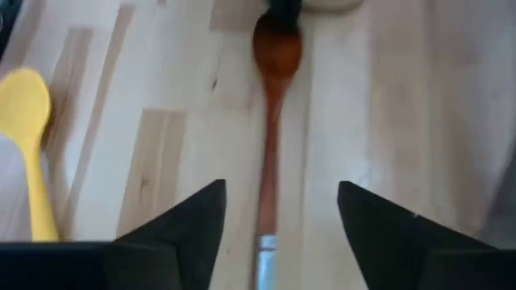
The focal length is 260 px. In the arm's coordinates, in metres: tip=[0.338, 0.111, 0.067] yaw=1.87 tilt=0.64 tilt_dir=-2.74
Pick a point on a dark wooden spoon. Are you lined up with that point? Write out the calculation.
Dark wooden spoon: at (276, 37)
Spot straight below the gripper: (282, 202)
Error right in the picture ~ -0.001 m
Error up in the picture ~ 0.129 m
Picture right, in the arm's axes = (cos(yaw), sin(yaw)) = (cos(1.87), sin(1.87)) = (-0.295, 0.956)
Picture up, in the arm's axes = (-sin(yaw), cos(yaw)) = (-0.956, -0.295)
Move = error right * picture right + error up * picture up = -0.001 * (-0.295, 0.956) + 0.129 * (-0.956, -0.295) = (-0.123, -0.039) m
New position = tip + move = (0.338, 0.111) + (-0.123, -0.039) = (0.215, 0.072) m
Length of the move = sqrt((-0.123)**2 + (-0.039)**2) = 0.129 m
Lined up (within 0.02 m)? 0.129 >= 0.02, so no
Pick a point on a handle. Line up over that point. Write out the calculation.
Handle: at (42, 217)
Spot straight below the gripper: (282, 202)
Error right in the picture ~ -0.169 m
Error up in the picture ~ -0.012 m
Picture right, in the arm's axes = (cos(yaw), sin(yaw)) = (cos(1.87), sin(1.87)) = (-0.295, 0.956)
Picture up, in the arm's axes = (-sin(yaw), cos(yaw)) = (-0.956, -0.295)
Move = error right * picture right + error up * picture up = -0.169 * (-0.295, 0.956) + (-0.012) * (-0.956, -0.295) = (0.061, -0.158) m
New position = tip + move = (0.338, 0.111) + (0.061, -0.158) = (0.399, -0.047) m
Length of the move = sqrt(0.061**2 + (-0.158)**2) = 0.169 m
Already lined up (within 0.02 m)? 0.169 >= 0.02, so no
